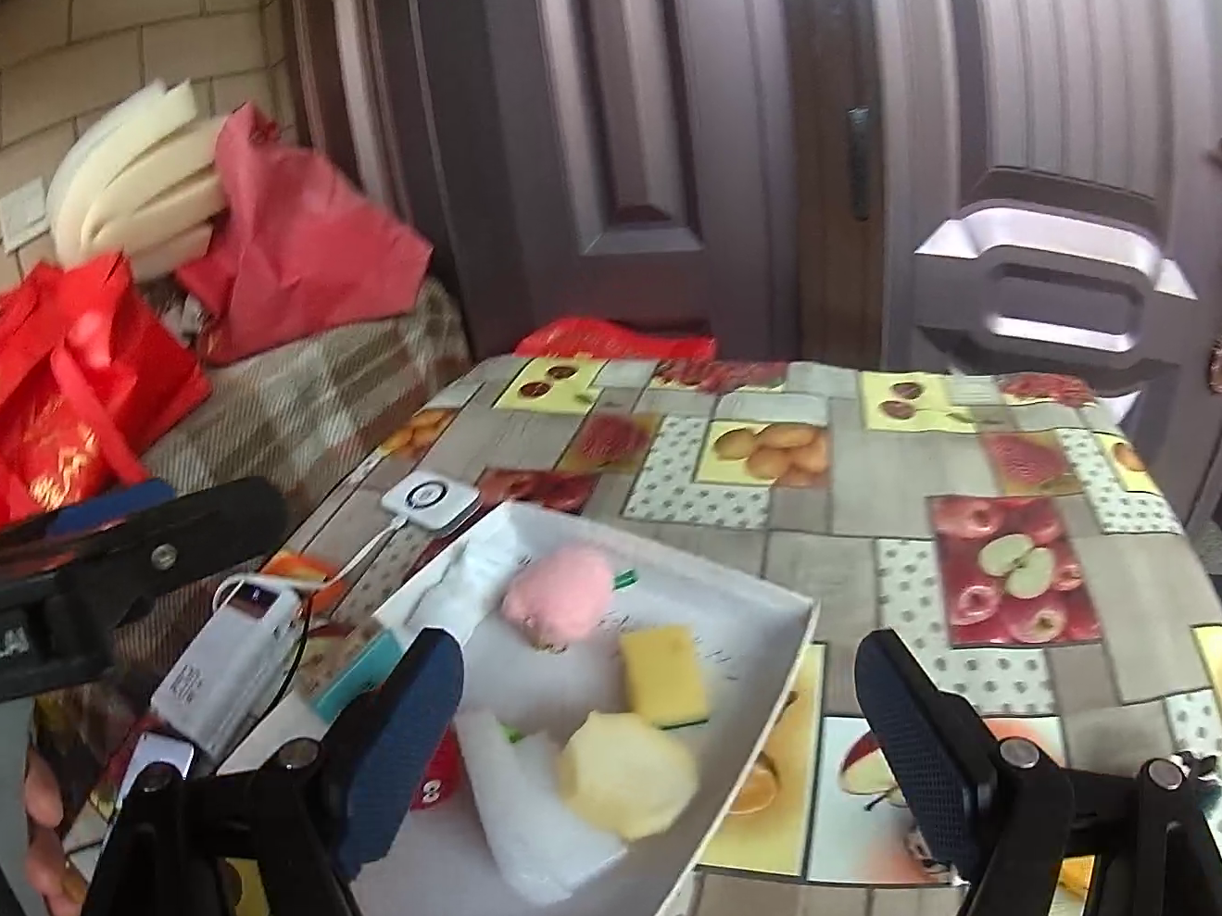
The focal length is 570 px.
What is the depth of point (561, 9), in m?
0.661
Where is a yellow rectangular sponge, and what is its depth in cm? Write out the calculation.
Position in the image: (661, 671)
Opposite edges: (626, 683), (700, 672)
Apparent span = sqrt((700 - 626)^2 + (683 - 672)^2) = 75 px
True span: about 4.1 cm
Distance from the camera = focal length * true span / apparent span = 570 * 4.1 / 75 = 31.2 cm
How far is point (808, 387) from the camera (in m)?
0.614
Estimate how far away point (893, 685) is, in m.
0.096
